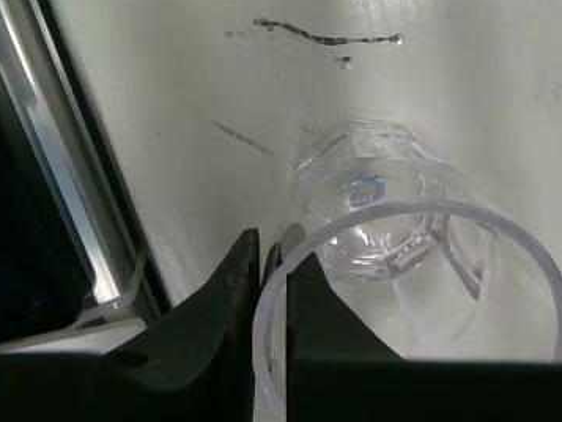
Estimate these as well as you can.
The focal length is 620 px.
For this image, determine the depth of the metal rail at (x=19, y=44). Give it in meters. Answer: 0.169 meters, roughly.
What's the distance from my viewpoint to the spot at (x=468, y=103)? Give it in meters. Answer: Roughly 0.175 meters.
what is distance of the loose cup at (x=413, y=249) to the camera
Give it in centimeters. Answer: 19.5 centimeters, roughly.
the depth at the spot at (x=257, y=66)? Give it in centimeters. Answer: Approximately 17.3 centimeters.
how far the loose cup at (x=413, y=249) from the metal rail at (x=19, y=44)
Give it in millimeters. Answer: Estimated: 130 millimeters.
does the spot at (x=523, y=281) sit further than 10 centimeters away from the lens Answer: Yep
